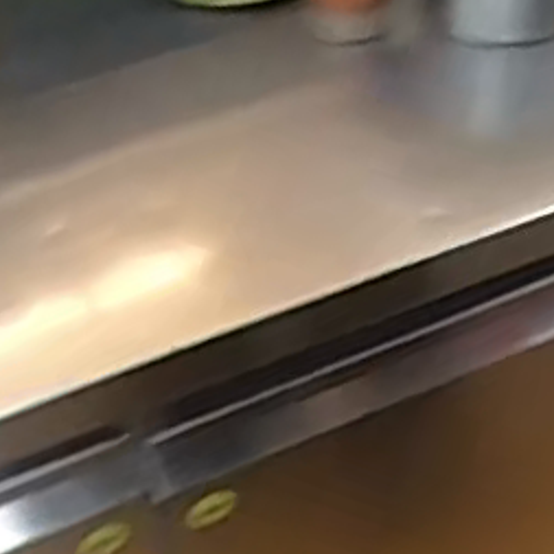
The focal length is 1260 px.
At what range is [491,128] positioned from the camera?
35.62 inches

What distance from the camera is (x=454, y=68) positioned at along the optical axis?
93.3cm

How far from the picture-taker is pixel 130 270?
0.795 meters

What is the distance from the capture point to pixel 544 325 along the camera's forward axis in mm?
891

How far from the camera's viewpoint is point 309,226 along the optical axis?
80.0cm

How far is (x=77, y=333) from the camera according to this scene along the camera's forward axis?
0.797 metres

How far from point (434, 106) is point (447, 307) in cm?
16.7

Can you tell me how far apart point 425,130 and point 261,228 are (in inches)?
6.39

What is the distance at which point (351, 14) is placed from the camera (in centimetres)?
94.1

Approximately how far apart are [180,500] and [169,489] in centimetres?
1.9

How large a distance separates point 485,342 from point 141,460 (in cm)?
25.2

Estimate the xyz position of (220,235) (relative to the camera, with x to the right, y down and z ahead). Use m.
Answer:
(-0.036, -0.026, 0.794)

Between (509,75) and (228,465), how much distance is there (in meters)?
0.341

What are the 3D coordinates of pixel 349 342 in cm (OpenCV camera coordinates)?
(4.6, 4.2, 81.1)

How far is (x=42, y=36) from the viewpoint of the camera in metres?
0.968

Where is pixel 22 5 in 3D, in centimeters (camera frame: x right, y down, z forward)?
(-19.3, -20.5, 96.7)

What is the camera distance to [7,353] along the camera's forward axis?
79.6 centimetres
